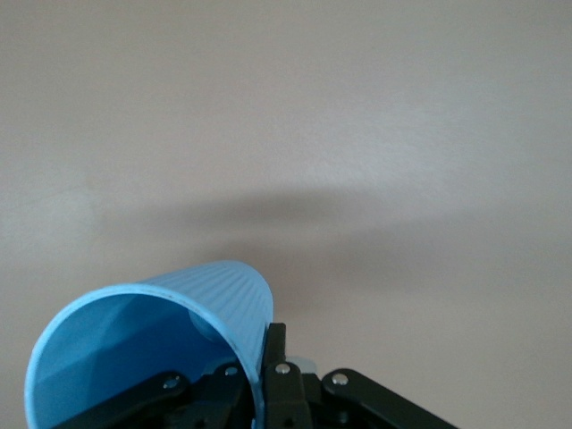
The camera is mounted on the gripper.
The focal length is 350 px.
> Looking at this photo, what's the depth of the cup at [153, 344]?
17.5 centimetres
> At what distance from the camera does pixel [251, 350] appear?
12.1 centimetres
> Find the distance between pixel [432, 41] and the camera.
29.9 centimetres
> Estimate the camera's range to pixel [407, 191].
31.4 centimetres
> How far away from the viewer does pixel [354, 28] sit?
30.4 centimetres
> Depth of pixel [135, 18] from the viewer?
32.4 centimetres
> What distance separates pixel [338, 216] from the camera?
32.2 centimetres
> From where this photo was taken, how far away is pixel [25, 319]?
36.6 centimetres
